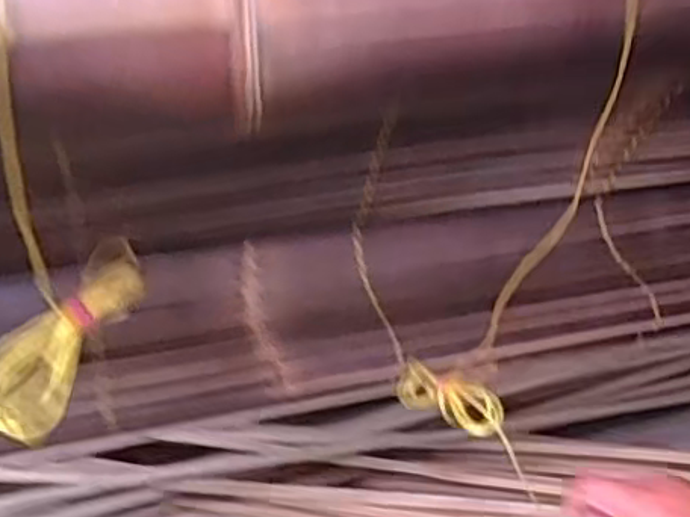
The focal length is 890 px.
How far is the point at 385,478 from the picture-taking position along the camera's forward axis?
1.005 meters

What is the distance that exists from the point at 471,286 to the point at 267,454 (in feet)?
1.408

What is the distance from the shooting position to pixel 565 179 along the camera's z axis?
25.12 inches

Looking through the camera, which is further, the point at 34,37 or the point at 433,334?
the point at 433,334

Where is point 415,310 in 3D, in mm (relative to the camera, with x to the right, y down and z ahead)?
(50, 37, 638)

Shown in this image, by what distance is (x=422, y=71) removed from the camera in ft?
0.977

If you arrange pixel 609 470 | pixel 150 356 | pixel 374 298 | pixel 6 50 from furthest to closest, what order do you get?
pixel 609 470
pixel 374 298
pixel 150 356
pixel 6 50

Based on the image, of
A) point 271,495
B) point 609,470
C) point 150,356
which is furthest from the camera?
point 609,470

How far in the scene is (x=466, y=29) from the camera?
29.1 centimetres

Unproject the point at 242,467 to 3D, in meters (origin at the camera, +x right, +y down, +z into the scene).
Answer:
(-0.113, 0.232, 0.976)

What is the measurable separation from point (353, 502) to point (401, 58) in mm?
771

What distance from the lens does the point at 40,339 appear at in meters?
0.353

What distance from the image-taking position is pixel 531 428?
1082mm

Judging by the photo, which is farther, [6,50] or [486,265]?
[486,265]

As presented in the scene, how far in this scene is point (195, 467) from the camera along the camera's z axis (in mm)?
963

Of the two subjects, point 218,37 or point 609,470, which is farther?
point 609,470

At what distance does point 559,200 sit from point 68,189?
1.143ft

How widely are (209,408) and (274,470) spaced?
0.449m

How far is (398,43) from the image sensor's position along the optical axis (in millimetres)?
286

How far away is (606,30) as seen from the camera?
0.308 meters

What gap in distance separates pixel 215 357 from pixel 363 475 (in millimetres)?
491

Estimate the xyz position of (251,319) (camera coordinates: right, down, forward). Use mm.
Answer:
(-62, 41, 588)

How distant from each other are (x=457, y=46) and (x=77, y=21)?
0.120 meters
